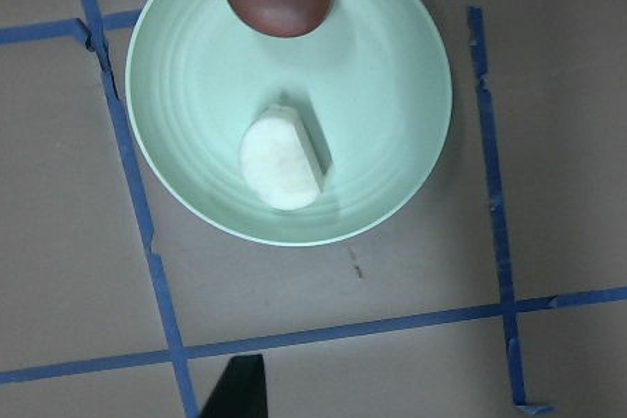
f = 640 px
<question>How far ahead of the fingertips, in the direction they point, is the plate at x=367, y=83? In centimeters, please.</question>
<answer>In the gripper's forward direction, the gap from the tips to the plate measures 26.4 cm.</answer>
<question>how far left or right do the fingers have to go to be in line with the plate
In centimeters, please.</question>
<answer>The lateral shift required before the jaws line up with the plate is 4.0 cm to the left.</answer>
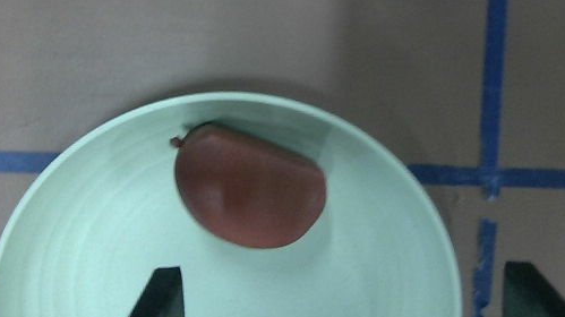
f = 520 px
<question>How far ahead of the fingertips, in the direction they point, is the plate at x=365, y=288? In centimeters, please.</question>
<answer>In the gripper's forward direction, the gap from the tips to the plate measures 8.2 cm.</answer>
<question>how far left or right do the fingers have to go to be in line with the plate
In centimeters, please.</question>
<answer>The lateral shift required before the jaws line up with the plate is 1.8 cm to the right.</answer>
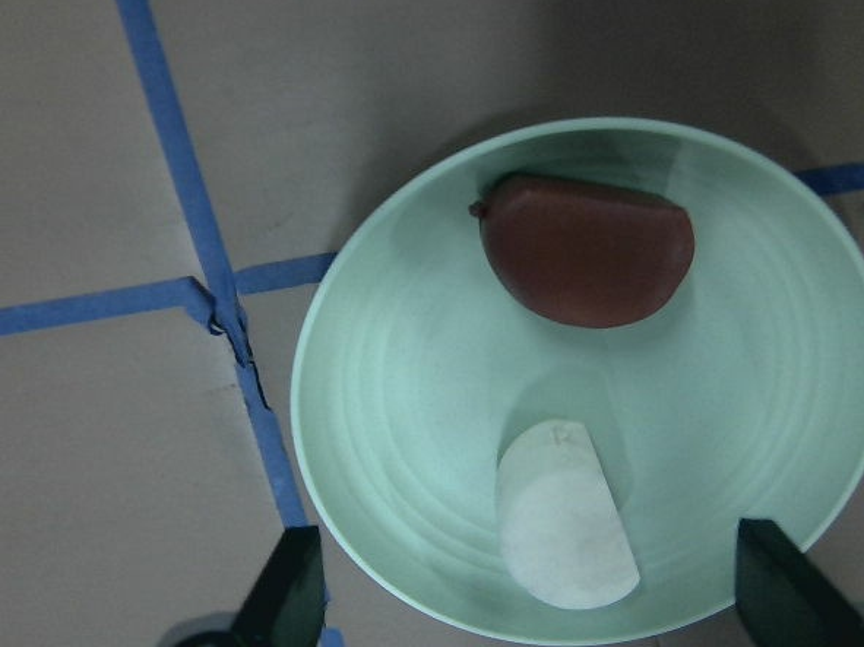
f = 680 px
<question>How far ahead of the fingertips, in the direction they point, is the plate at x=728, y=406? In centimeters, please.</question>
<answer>In the gripper's forward direction, the gap from the tips to the plate measures 9.3 cm.</answer>
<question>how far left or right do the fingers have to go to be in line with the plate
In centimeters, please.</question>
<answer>The lateral shift required before the jaws line up with the plate is 8.2 cm to the right.</answer>
